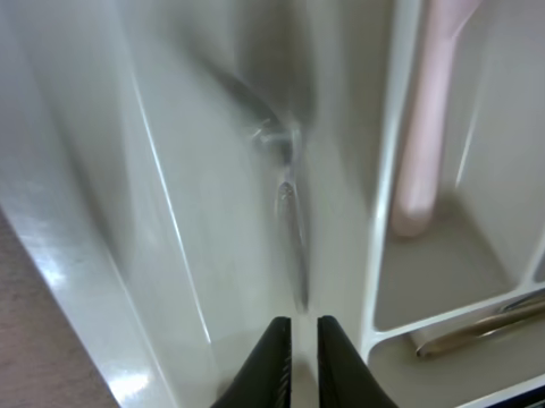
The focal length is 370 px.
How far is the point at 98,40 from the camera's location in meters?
0.110

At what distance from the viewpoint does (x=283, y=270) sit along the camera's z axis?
0.179 m

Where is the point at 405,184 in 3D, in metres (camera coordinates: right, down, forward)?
(0.061, -0.009, 0.165)

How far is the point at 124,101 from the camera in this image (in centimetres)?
12.1

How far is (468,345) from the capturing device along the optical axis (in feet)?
0.781

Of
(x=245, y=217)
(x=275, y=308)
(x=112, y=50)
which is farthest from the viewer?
(x=275, y=308)

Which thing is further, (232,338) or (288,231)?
(232,338)

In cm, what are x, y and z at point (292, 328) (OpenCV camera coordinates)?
(1.1, 6.9, 20.5)

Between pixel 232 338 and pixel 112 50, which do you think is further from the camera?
pixel 232 338

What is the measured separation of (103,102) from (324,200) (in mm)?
87

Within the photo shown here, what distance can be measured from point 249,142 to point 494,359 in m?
0.223

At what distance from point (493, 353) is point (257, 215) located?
0.651ft

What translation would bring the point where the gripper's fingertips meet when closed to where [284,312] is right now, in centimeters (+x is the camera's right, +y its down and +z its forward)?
(-0.2, 2.4, 10.2)

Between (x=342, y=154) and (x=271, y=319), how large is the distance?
0.101 metres

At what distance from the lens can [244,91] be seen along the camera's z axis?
129 millimetres

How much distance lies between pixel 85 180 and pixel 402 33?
0.120 metres

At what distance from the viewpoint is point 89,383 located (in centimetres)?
19.3

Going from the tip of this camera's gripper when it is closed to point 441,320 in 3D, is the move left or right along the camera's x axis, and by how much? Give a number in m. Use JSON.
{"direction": "right", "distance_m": 0.067}

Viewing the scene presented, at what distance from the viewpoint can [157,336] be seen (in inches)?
6.88

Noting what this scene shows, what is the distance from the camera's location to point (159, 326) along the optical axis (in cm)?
17.3

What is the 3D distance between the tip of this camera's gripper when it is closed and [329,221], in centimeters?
7.0

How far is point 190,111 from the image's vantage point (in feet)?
0.421

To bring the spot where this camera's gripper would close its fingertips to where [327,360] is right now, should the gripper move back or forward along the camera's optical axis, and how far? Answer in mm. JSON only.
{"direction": "back", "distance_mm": 25}

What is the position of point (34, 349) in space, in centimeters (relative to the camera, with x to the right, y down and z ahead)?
(-10.5, 6.5, 17.2)

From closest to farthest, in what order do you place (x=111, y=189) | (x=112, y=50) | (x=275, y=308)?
1. (x=112, y=50)
2. (x=111, y=189)
3. (x=275, y=308)

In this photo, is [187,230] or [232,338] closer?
[187,230]

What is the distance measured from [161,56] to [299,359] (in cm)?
18.3
